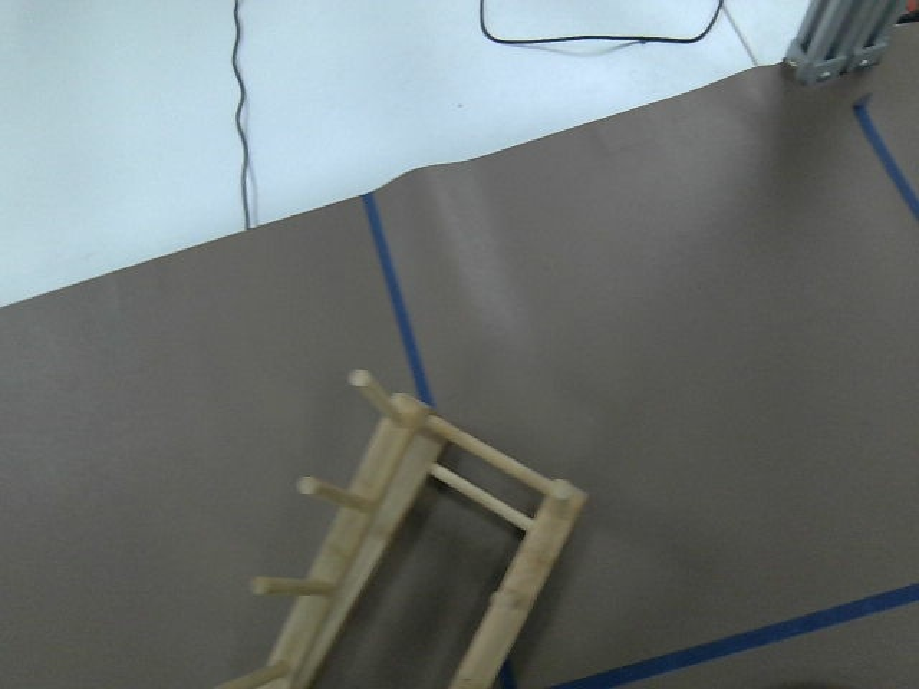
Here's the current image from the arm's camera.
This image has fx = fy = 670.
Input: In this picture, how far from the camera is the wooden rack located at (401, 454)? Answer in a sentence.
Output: From the look of it, the wooden rack located at (401, 454) is 16.2 inches from the camera.
